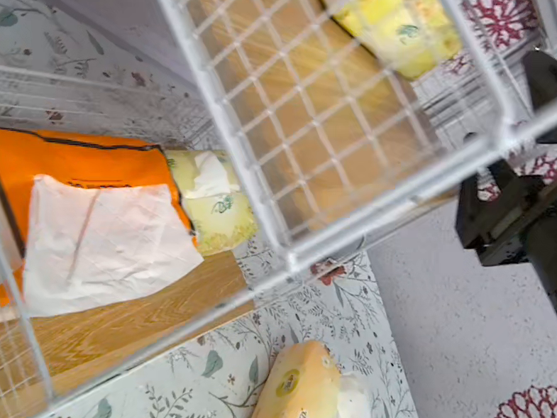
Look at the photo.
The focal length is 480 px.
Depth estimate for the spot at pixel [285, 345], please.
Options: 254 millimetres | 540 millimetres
540 millimetres

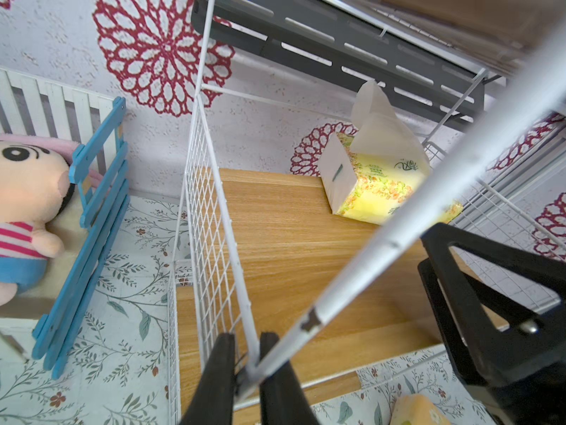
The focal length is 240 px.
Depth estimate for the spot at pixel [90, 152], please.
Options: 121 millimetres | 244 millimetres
244 millimetres

